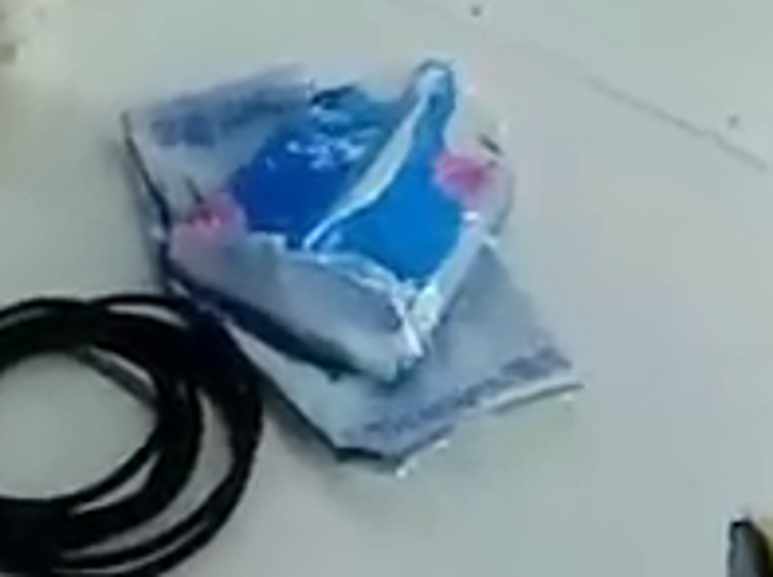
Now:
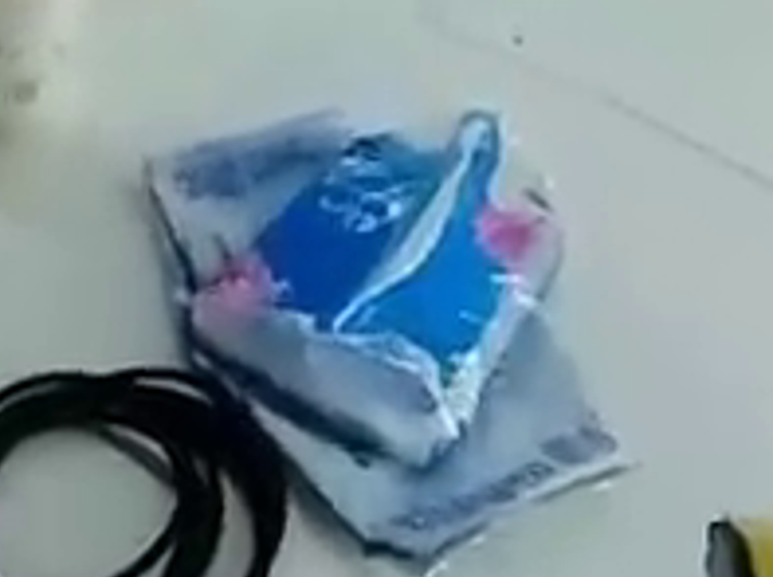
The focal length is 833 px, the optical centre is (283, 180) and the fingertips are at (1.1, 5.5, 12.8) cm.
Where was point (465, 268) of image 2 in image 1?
[424, 205]
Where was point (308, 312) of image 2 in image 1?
[278, 232]
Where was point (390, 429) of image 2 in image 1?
[358, 347]
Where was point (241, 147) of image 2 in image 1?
[213, 99]
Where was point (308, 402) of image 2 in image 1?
[279, 323]
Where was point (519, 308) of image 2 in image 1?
[476, 241]
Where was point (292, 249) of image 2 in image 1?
[262, 191]
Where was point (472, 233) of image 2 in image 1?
[430, 173]
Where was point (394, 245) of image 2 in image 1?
[356, 177]
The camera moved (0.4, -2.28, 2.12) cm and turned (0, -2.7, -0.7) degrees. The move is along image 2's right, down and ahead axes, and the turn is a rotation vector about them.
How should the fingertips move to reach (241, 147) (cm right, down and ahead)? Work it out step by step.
In image 1: (213, 99)
Lens distortion: small
With the camera's turn undone = (213, 99) rotated by (0, 2.7, 0.7) degrees = (253, 99)
Shift in y = 99 - 147 = -48 px
Pixels from centre = 99 - 180 = -81 px
Depth = (focal length · move down - pixels from centre · move ahead) / shift = (833 · (-2.28) - (-81) · 2.12) / (-48) = (-1899.24 - (-171.72)) / (-48) = -1727.52 / (-48) = 36.0 cm
Right of the camera = (x - centre x) · depth / focal length = (241 - 283) · 36.0 / 833 = -1.8 cm
Down from the camera = (y - centre y) · depth / focal length = (147 - 180) · 36.0 / 833 = -1.4 cm
Offset = (right, down, depth) - fingertips = (-1.8, -1.4, 36.0) - (1.1, 5.5, 12.8) = (-2.9, -6.9, 23.2) cm
Is that point where the fingertips would close? no
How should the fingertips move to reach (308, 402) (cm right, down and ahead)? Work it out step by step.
In image 1: (279, 323)
Lens distortion: small
With the camera's turn undone = (279, 323) rotated by (0, 2.7, 0.7) degrees = (317, 323)
Shift in y = 323 - 402 = -79 px
Pixels from centre = 323 - 180 = 143 px
Depth = (focal length · move down - pixels from centre · move ahead) / shift = (833 · (-2.28) - 143 · 2.12) / (-79) = (-1899.24 - 303.16) / (-79) = -2202.4 / (-79) = 27.9 cm
Right of the camera ≈ 0.9 cm
Down from the camera ≈ 7.6 cm
Offset = (right, down, depth) - fingertips = (0.9, 7.6, 27.9) - (1.1, 5.5, 12.8) = (-0.2, 2.1, 15.1) cm
Is that point where the fingertips would close? no
